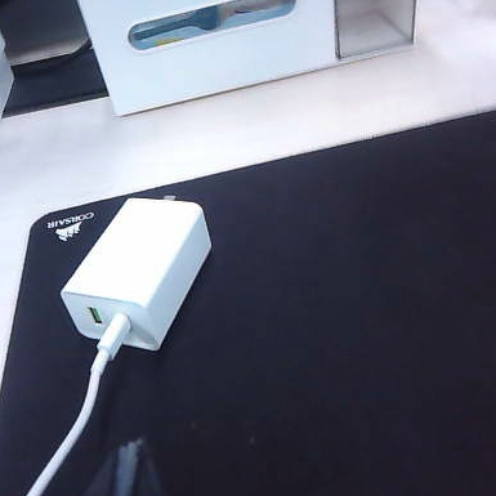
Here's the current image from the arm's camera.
how far is the hand from the white charger at pixel 138,272 at the finger tips
A: 6.5 inches
B: 14.2 inches
Answer: A
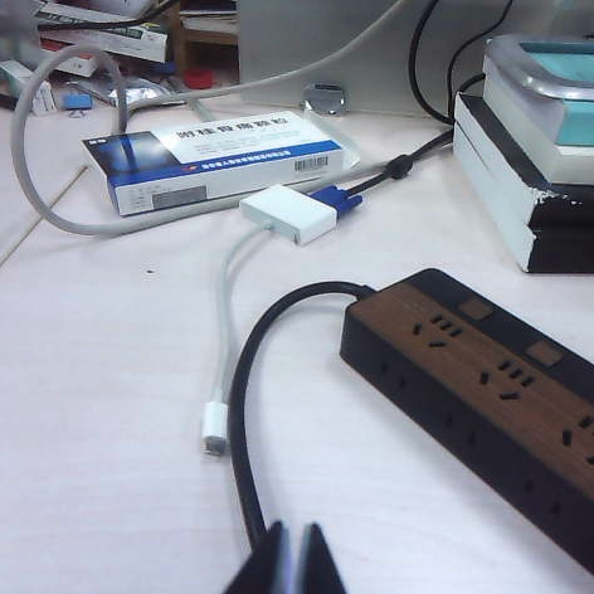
how far is the hand from the white adapter at the finger tips
A: 123.5 inches
B: 12.9 inches
C: 27.4 inches
D: 58.2 inches
Answer: B
